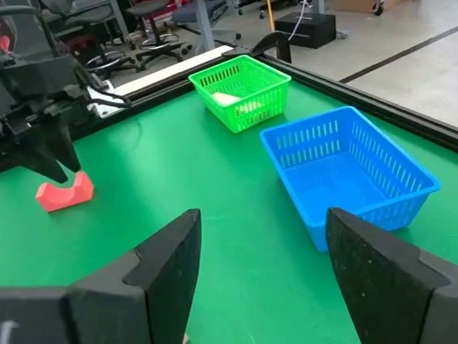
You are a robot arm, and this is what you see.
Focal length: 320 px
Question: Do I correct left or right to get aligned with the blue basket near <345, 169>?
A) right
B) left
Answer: A) right

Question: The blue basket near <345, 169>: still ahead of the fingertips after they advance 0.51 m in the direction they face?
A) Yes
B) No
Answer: B) No

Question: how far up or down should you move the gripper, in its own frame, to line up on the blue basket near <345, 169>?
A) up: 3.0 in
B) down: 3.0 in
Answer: B) down: 3.0 in

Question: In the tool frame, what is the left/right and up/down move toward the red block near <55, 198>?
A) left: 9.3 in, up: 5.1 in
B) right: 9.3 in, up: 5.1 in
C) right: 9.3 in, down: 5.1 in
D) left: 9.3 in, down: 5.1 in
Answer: D) left: 9.3 in, down: 5.1 in

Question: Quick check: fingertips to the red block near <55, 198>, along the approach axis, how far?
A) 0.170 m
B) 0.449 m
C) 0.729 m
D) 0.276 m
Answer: D) 0.276 m

